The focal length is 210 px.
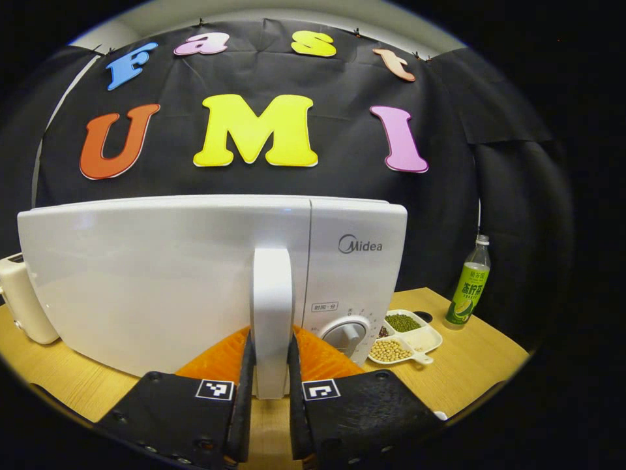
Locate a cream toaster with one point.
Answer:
(17, 300)

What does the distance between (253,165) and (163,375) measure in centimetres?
58.0

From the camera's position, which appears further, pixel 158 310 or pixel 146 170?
pixel 146 170

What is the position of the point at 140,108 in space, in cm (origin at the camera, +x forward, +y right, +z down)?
(38.8, -54.3, -50.1)

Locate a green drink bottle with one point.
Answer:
[467,287]

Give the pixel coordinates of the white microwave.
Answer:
[158, 275]

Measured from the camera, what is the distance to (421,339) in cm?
30.0

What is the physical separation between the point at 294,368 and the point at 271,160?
0.574 meters

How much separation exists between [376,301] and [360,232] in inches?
2.65

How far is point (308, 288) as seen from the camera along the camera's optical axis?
13.7cm

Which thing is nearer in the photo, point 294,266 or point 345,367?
point 345,367

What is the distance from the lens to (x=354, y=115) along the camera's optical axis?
59.8 cm

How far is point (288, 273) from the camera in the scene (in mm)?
112

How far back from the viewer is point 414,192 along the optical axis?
67.0 cm

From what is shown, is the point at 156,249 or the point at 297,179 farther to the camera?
the point at 297,179

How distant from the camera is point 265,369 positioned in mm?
108

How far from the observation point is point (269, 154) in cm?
54.9

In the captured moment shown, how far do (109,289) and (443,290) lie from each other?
1.050 m

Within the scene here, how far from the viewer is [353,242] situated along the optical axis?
13.8cm

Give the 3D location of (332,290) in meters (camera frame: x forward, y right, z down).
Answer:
(0.142, 0.015, 0.044)
